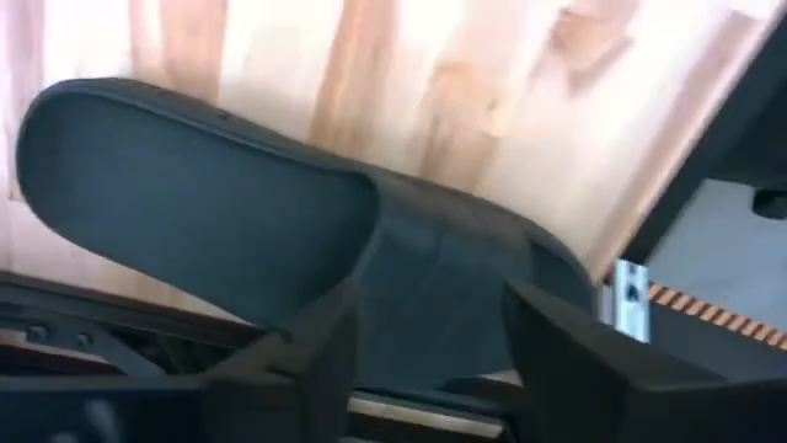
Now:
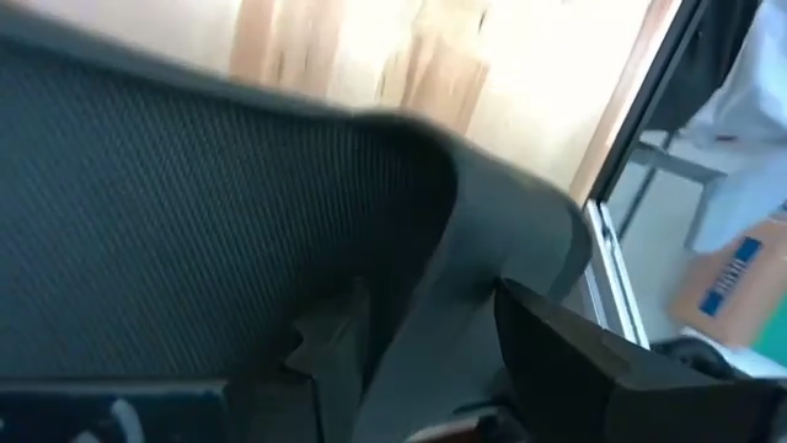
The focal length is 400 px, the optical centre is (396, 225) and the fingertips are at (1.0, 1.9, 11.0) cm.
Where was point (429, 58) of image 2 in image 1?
[446, 131]
